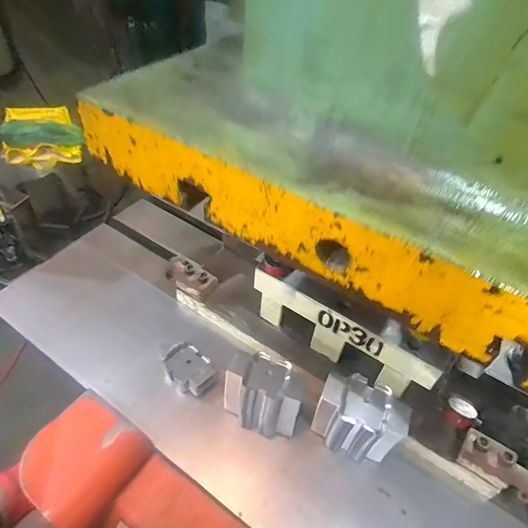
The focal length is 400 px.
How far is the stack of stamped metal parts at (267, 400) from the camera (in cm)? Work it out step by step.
Opposite edges: (263, 351), (263, 436)
Actual span ≈ 11.9 cm
Apparent span = 436 - 351 = 85 px
Depth = focal length * actual span / apparent span = 400 * 11.9 / 85 = 56.0 cm
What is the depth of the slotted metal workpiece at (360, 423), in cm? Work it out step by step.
Opposite edges: (319, 398), (406, 436)
Actual span ≈ 12.4 cm
Apparent span = sqrt((406 - 319)^2 + (436 - 398)^2) = 95 px
Depth = focal length * actual span / apparent span = 400 * 12.4 / 95 = 52.2 cm
